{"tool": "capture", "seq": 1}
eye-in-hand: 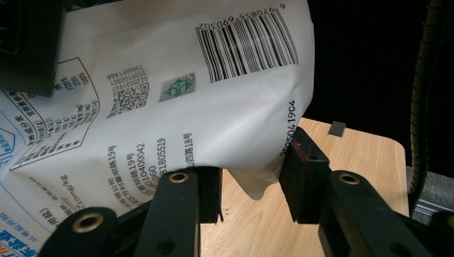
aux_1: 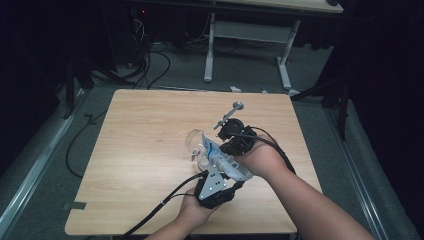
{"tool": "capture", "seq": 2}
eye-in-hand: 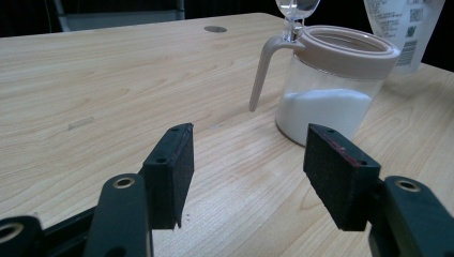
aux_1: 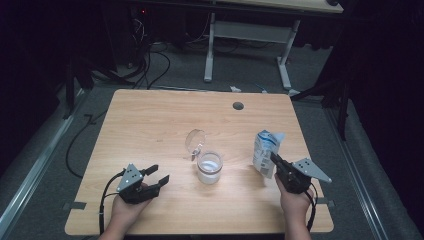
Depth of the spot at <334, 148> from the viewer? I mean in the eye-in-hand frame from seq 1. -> 33.0 centimeters.
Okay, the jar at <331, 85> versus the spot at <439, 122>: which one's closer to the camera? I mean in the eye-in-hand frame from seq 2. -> The jar at <331, 85>.
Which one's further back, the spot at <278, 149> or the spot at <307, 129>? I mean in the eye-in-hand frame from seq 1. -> The spot at <307, 129>.
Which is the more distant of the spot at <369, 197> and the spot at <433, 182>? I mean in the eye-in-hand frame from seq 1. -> The spot at <433, 182>.
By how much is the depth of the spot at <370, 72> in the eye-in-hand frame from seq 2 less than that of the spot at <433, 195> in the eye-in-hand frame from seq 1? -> 81.0 centimeters.
